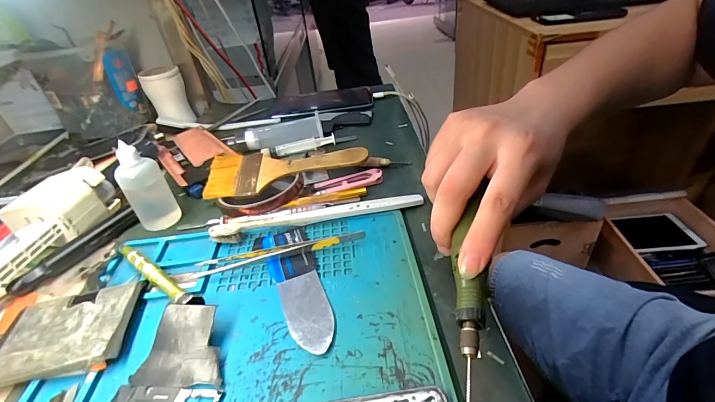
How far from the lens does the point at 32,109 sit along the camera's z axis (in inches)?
20.49

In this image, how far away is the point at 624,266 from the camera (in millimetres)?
1063

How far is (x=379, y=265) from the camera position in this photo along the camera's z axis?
0.882ft

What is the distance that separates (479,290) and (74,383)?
0.809 feet

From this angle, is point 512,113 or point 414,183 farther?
point 414,183

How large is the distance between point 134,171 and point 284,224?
0.444 feet

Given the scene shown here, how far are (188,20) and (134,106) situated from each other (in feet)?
0.470

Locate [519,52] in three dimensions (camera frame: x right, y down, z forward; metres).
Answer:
(0.332, -0.306, 0.736)

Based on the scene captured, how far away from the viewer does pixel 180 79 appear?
0.509 m

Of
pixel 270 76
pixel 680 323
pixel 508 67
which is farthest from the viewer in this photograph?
pixel 270 76

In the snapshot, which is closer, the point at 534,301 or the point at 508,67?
the point at 534,301

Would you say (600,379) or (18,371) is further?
(600,379)

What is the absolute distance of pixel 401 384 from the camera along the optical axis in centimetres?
19.6

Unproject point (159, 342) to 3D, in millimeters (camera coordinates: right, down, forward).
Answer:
(-125, 89, 226)

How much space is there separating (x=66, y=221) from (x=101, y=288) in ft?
0.283

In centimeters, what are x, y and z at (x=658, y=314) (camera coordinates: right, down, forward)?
(38.2, 14.4, 45.5)

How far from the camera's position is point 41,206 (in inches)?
12.31

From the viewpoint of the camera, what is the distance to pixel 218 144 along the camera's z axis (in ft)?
1.427

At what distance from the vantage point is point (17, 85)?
0.499 meters

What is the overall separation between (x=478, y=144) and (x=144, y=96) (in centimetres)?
48.5

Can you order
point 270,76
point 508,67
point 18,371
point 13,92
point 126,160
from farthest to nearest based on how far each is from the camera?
point 270,76 > point 508,67 > point 13,92 > point 126,160 > point 18,371

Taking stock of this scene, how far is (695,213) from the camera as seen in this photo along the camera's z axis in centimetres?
106.2

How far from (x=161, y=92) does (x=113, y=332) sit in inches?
14.42
